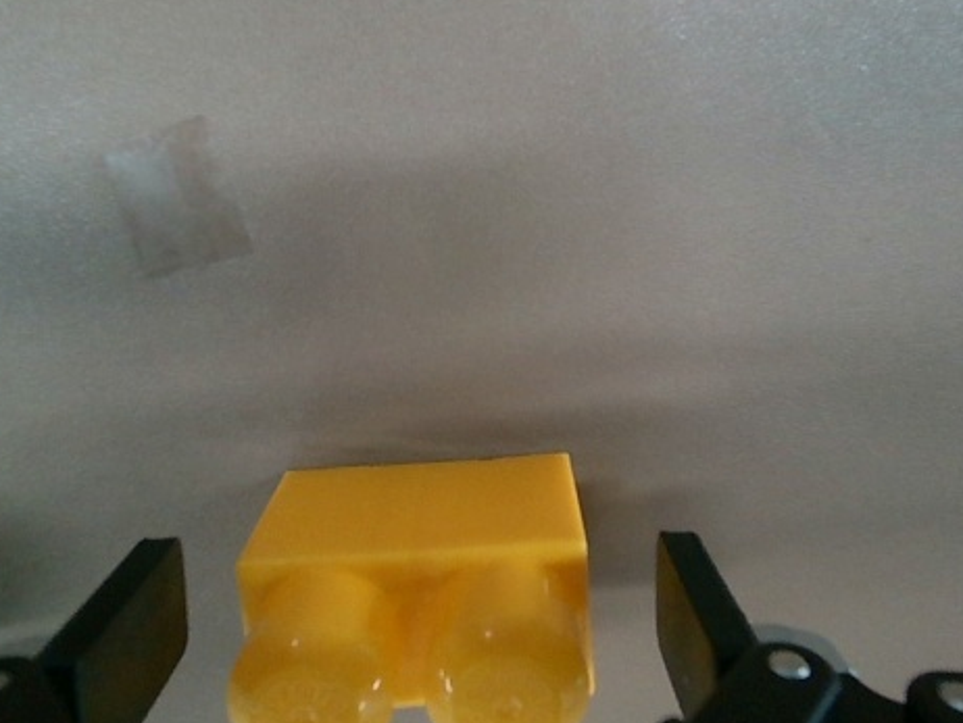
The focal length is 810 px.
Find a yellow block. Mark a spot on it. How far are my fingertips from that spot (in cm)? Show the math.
Where the fingertips would meet: at (424, 551), depth: about 16.4 cm
Yellow block: at (415, 596), depth: about 14.3 cm
Forward = object depth - fingertip depth = 14.3 - 16.4 = -2.1 cm
Right of the fingertips: about 0.0 cm
Down from the fingertips: about 0.0 cm
Straight-line distance = sqrt(forward^2 + right^2 + down^2) = sqrt((-2.1)^2 + 0.0^2 + 0.0^2) = 2.1 cm
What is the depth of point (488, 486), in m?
0.165
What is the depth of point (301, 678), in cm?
12.7
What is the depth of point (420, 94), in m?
0.163
